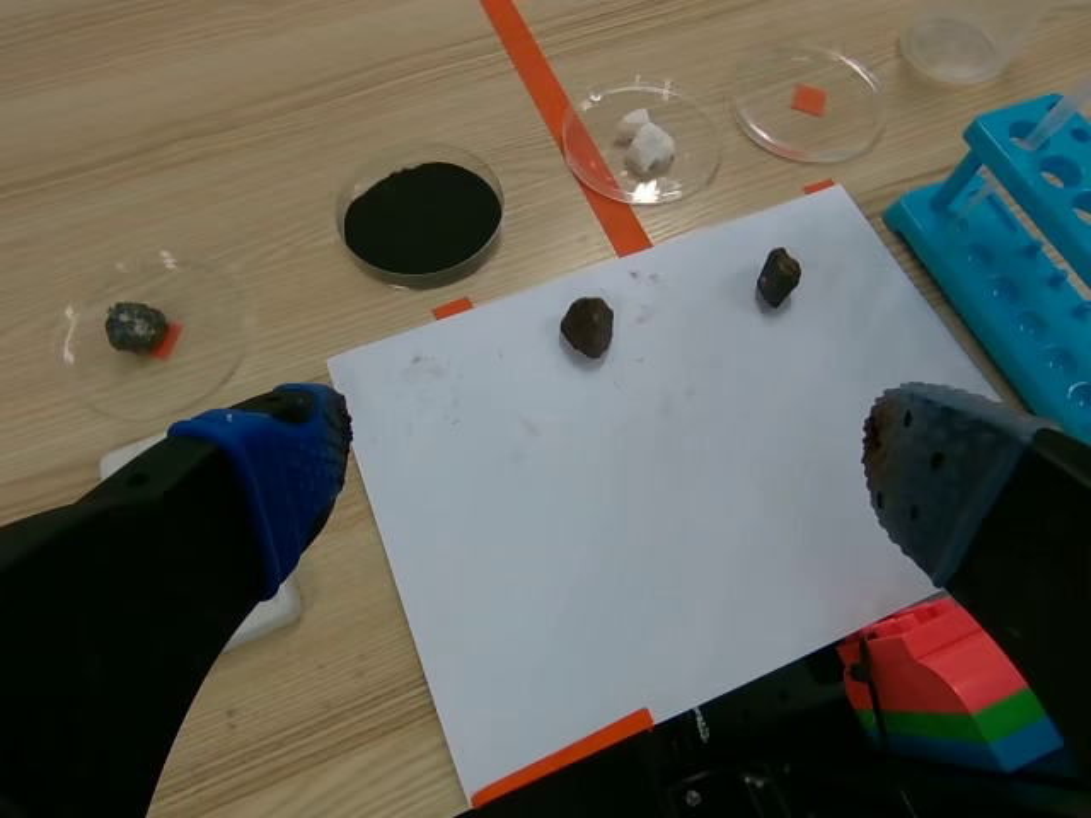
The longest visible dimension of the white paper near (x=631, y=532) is thirty centimetres.
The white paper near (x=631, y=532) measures twenty-one centimetres across.
